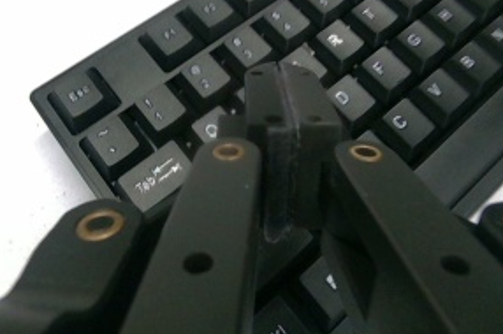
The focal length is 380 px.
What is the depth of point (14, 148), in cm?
14.2
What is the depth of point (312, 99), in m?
0.083
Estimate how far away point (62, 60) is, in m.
0.157
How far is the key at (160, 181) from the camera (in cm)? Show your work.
Actual size ≈ 1.4 cm
Edge pixels: (141, 162), (171, 192)
Apparent size = √((171 − 141)² + (192 − 162)²) = 42 px
Distance = focal length × actual size ÷ apparent size = 380 × 1.4 ÷ 42 = 12.7 cm
